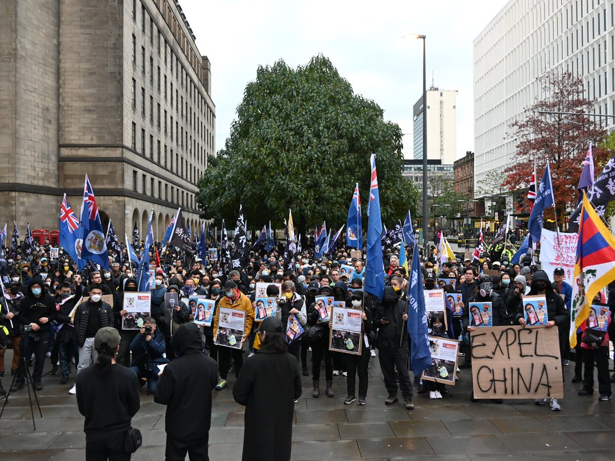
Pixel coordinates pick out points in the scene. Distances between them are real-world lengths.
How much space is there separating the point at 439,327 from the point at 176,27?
58.5m

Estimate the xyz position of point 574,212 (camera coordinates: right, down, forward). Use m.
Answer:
(6.76, -0.45, 14.31)

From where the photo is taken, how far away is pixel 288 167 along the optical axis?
1250 inches

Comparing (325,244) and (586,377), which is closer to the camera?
(586,377)

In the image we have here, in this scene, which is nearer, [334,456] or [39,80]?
[334,456]

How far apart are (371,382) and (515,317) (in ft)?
8.69

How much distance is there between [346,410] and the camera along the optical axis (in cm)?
804

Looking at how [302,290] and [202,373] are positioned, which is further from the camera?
[302,290]

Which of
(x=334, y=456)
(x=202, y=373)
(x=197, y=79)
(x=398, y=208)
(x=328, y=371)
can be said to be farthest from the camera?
(x=197, y=79)

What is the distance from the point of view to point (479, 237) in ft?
77.5

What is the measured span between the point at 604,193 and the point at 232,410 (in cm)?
957

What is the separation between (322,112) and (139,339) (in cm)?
2619

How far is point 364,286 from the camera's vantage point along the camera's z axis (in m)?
8.42

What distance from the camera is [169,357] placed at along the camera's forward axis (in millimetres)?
9887

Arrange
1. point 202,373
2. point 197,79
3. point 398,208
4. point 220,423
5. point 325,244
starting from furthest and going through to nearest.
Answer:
point 197,79 → point 398,208 → point 325,244 → point 220,423 → point 202,373

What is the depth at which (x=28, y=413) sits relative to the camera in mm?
8063

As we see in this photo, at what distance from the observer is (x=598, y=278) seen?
7658 mm

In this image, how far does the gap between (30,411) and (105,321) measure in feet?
5.74

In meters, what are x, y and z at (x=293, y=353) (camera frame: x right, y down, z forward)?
(-0.23, 2.04, 9.40)

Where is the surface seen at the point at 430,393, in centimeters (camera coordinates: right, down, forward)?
(188, 250, 869)

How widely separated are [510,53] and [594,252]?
79.1m

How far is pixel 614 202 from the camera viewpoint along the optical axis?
34.6m

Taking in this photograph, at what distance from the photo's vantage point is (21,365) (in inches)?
387
